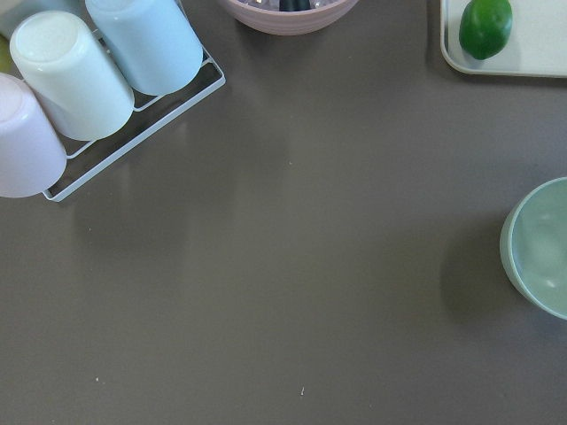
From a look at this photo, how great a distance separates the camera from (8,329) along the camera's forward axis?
0.42 metres

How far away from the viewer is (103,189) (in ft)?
1.44

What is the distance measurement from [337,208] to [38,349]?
0.34 m

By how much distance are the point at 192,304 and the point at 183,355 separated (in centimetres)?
5.2

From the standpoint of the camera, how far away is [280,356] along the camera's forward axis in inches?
16.39

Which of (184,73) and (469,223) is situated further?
(469,223)

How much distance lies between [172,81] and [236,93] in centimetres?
11.0

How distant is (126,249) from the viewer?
0.43 m

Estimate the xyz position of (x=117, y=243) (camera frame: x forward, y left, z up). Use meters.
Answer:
(0.431, 0.174, -0.029)

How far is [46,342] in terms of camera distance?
419 millimetres

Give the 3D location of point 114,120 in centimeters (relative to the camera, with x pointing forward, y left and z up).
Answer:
(35.1, 14.4, 8.0)

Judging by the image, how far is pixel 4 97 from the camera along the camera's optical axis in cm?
29.5

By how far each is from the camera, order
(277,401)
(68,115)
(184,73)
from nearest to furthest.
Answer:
1. (68,115)
2. (184,73)
3. (277,401)

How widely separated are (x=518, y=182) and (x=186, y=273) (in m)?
0.36

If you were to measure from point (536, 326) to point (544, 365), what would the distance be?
0.04 metres

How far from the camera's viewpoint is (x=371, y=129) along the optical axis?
446 millimetres

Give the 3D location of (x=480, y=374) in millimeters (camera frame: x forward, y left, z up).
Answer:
(414, -198, -161)

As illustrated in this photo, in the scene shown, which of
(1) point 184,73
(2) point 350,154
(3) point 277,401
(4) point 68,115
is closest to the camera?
(4) point 68,115

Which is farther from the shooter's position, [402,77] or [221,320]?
[402,77]

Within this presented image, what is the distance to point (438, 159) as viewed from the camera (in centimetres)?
44.2

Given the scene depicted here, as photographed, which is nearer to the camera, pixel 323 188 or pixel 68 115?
pixel 68 115

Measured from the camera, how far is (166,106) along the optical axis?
446 millimetres

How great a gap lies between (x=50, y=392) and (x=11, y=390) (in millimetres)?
40
